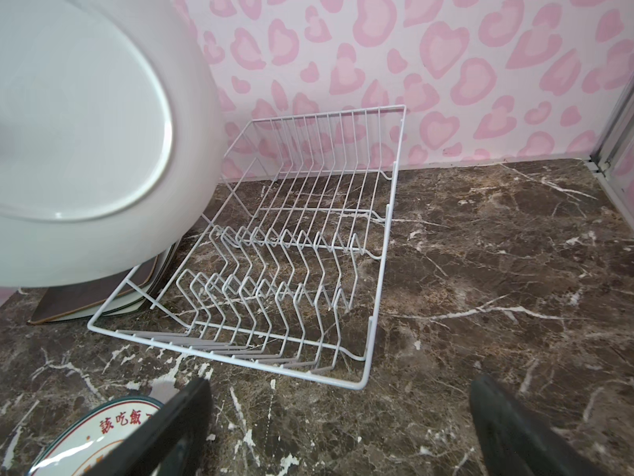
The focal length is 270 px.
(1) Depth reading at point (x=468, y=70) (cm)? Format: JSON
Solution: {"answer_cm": 42.8}
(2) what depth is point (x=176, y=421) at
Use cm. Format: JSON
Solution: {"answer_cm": 8.1}
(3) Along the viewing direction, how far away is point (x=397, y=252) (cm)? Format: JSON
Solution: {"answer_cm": 41.9}
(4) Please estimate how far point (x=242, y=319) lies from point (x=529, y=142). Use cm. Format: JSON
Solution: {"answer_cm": 60.3}
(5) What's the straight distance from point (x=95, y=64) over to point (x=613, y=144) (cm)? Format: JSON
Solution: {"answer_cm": 70.2}
